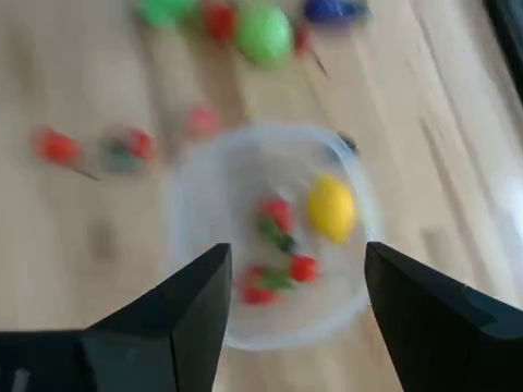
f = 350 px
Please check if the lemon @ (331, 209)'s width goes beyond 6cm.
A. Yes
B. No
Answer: B
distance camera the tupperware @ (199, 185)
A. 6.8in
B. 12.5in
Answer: B
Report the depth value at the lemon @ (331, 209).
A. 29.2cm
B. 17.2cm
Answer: A
